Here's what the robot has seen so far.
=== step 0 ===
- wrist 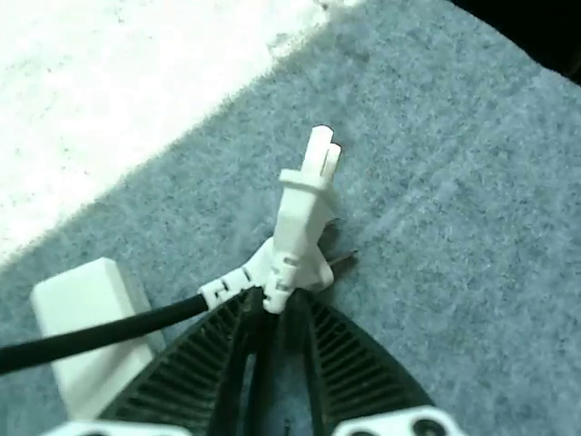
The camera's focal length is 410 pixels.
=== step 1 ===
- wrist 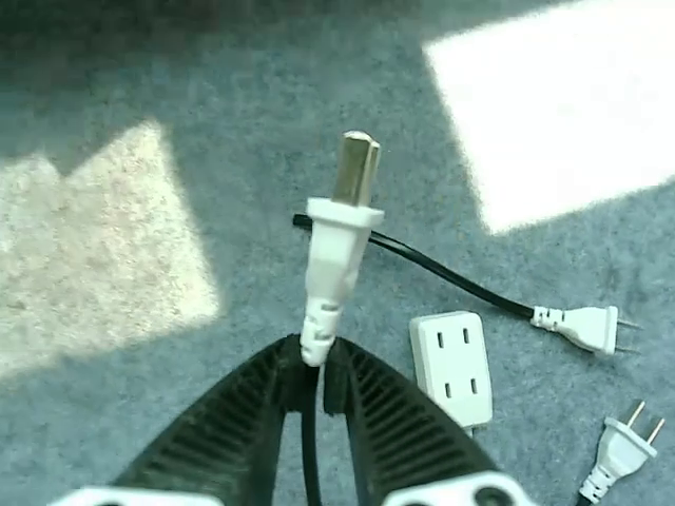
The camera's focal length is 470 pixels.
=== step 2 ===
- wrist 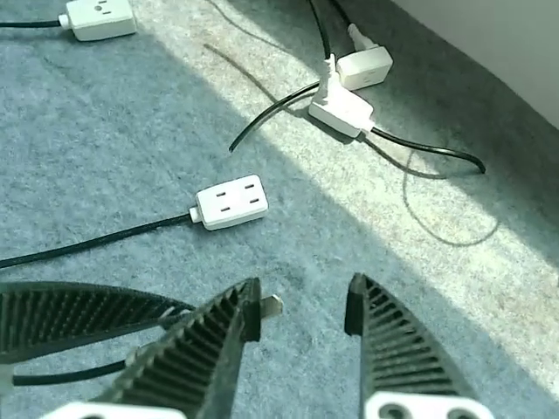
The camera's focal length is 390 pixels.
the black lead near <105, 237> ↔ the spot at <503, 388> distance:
318 mm.
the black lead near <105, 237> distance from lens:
282 mm.
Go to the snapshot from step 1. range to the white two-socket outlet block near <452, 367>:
212 mm.
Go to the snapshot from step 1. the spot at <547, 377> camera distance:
236 mm.
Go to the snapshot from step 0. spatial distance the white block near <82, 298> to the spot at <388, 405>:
99 mm.
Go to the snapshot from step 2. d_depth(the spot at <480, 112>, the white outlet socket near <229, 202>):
93 mm.
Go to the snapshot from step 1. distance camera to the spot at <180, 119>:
226 mm.
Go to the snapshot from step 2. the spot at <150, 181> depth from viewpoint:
304 mm.
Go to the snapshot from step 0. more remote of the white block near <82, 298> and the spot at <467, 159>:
The spot at <467, 159>.
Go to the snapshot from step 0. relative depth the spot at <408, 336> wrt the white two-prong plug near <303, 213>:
27 mm.
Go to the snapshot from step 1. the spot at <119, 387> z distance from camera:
212 mm.
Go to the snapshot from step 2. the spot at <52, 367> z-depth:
254 mm.
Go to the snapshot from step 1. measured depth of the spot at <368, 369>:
114 mm.
